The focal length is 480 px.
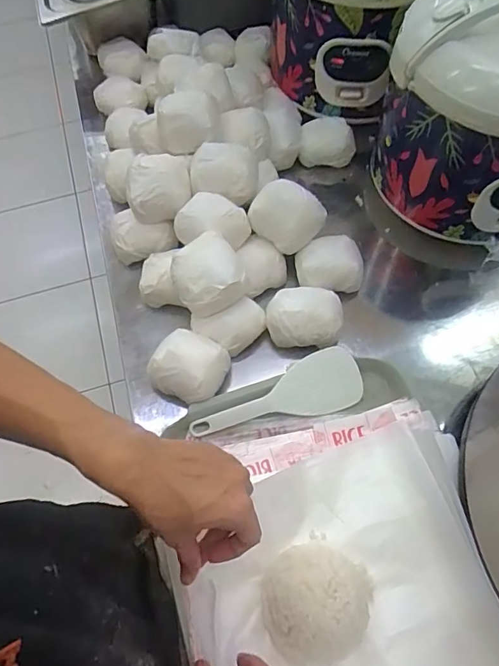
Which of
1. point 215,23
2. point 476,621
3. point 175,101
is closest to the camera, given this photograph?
point 476,621

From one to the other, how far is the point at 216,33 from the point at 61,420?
2.326 feet

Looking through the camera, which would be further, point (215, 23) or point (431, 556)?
point (215, 23)

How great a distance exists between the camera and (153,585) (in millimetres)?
447

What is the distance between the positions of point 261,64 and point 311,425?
22.38 inches

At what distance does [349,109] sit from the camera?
0.676 m

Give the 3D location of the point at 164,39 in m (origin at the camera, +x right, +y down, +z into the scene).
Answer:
(-0.127, -0.439, 0.710)

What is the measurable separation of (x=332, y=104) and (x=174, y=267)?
0.351 m

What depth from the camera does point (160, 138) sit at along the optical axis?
2.019 feet

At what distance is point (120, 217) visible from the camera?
61.7 cm

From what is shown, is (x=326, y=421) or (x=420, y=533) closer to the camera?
(x=420, y=533)

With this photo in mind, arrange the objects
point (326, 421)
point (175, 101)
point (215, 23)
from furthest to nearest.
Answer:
1. point (215, 23)
2. point (175, 101)
3. point (326, 421)

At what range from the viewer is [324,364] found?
52.1 cm

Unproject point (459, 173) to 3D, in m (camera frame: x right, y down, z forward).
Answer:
(0.225, -0.171, 0.507)

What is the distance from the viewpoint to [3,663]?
237 millimetres

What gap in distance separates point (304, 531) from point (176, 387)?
0.639ft

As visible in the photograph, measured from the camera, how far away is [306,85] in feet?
2.171

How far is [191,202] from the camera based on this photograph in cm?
57.6

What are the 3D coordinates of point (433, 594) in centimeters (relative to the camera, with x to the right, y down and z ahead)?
(16.7, 23.9, 43.9)

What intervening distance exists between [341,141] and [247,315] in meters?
0.295

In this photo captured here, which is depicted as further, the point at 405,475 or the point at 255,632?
the point at 405,475

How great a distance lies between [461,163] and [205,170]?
291mm

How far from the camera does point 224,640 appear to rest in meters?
0.426
